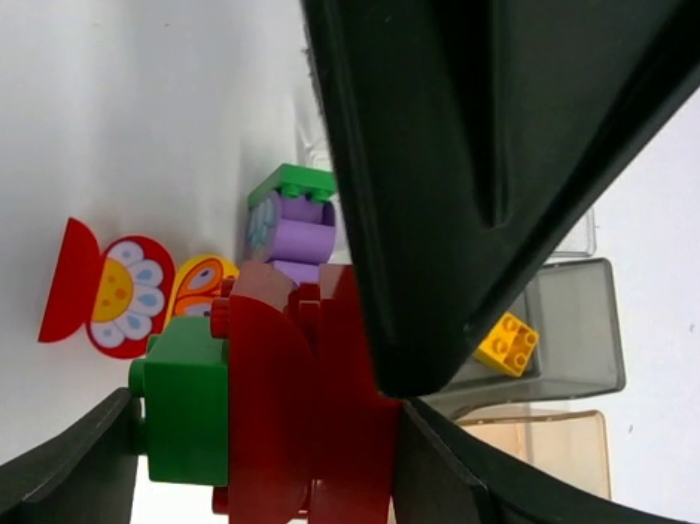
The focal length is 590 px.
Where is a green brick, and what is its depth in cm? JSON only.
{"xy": [179, 381], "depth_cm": 12.8}
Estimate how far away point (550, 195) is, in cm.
9.1
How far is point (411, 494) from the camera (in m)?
0.120
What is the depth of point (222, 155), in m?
0.345
